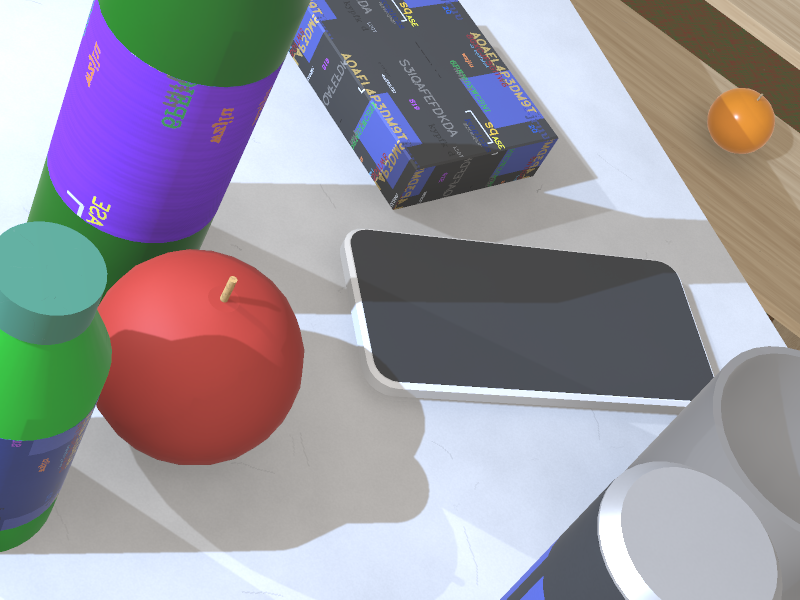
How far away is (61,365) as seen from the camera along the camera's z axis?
390 mm

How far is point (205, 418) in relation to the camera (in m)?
0.452

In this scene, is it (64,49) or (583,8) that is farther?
(583,8)

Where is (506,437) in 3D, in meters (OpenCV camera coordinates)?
(0.039, 0.051, 0.554)

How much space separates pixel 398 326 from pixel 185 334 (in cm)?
12.3

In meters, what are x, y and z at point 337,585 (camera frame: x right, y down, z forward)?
(-0.020, 0.093, 0.489)

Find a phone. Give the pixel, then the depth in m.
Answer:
(520, 324), 0.579 m

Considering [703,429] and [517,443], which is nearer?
[703,429]

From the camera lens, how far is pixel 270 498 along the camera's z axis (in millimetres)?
499

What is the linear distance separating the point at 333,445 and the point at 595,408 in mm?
113

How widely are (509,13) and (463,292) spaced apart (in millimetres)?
190

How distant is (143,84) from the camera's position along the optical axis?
1.441 feet

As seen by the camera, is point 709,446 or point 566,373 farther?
point 566,373

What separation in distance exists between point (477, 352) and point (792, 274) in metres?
1.196

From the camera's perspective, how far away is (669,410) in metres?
0.589

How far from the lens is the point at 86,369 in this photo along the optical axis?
398mm

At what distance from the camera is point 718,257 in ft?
2.170

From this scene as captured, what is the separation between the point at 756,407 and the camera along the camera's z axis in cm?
53.7
